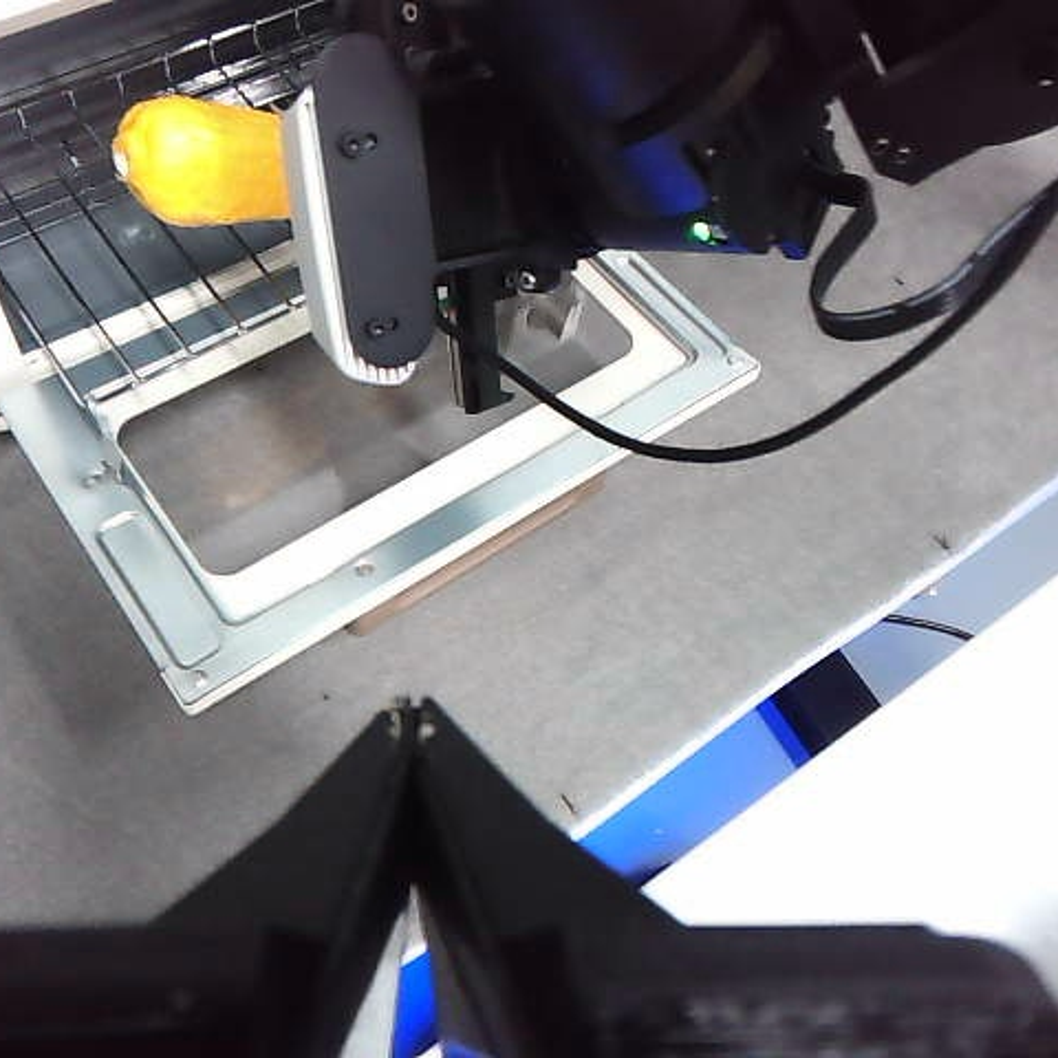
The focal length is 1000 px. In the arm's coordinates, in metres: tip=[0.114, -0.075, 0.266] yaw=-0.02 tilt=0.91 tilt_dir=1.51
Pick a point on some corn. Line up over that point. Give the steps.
Corn: at (197, 159)
Spot straight below the gripper: (378, 1014)
Offset right in the picture ≈ -0.060 m
Offset up in the picture ≈ 0.210 m
Picture right, in the arm's axes = (cos(yaw), sin(yaw)) = (cos(-0.02), sin(-0.02)) = (1.000, -0.020)
Picture up, in the arm's axes = (-sin(yaw), cos(yaw)) = (0.020, 1.000)
Move = offset right · picture right + offset up · picture up = -0.060 · (1.000, -0.020) + 0.210 · (0.020, 1.000) = (-0.056, 0.211) m
New position = tip + move = (0.114, -0.075) + (-0.056, 0.211) = (0.058, 0.136) m
Length of the move = √((-0.056)² + 0.211²) = 0.218 m
Lined up before moving (within 0.02 m)? 0.218 ≥ 0.02, so no
